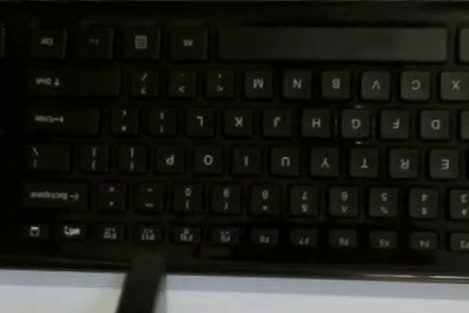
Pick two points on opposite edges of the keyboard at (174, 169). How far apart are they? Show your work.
Real size ≈ 13.4 cm
Opposite edges: (174, 0), (174, 269)
Size in pixels = 269 - 0 = 269 px
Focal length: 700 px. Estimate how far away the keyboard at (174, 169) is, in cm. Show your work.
Depth = focal length * real size / size in pixels = 700 * 13.4 / 269 = 34.9 cm
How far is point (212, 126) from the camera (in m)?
0.343
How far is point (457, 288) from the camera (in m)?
0.353
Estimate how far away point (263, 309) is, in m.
0.360
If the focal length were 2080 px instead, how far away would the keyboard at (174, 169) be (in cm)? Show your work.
Depth = focal length * real size / size in pixels = 2080 * 13.4 / 269 = 103.6 cm
